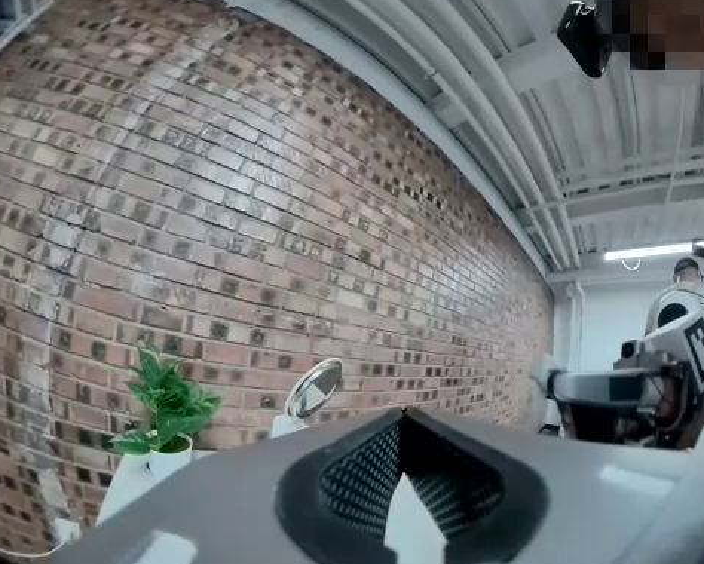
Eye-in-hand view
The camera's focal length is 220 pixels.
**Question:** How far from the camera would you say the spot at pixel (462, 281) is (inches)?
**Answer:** 47.1

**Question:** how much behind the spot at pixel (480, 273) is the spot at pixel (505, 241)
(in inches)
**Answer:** 12.9

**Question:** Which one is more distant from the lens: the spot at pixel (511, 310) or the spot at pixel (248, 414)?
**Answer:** spot at pixel (511, 310)

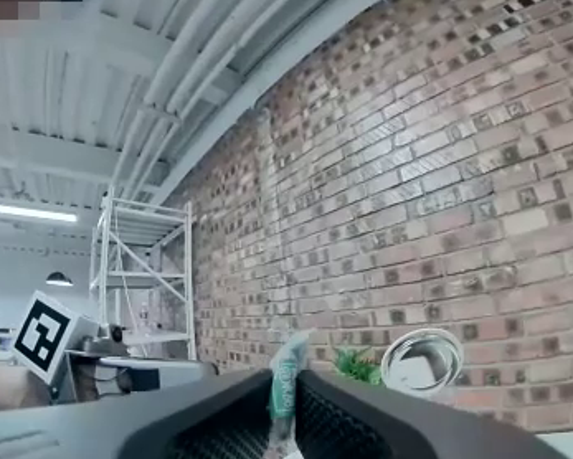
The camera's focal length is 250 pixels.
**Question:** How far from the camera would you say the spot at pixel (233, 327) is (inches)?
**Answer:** 50.6

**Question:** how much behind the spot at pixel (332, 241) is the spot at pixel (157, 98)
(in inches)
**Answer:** 27.1

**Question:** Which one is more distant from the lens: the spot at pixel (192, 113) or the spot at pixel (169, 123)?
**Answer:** spot at pixel (192, 113)

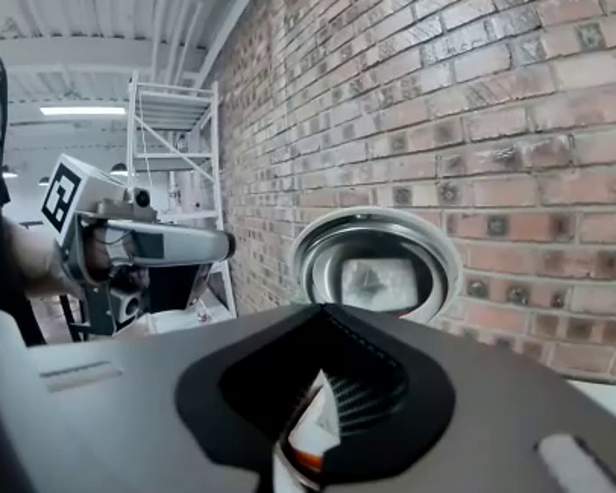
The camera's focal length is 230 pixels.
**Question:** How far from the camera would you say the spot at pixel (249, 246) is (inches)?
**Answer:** 51.9

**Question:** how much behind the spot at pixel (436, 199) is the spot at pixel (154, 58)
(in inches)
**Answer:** 46.0

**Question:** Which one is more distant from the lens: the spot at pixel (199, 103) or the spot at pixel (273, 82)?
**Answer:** spot at pixel (199, 103)

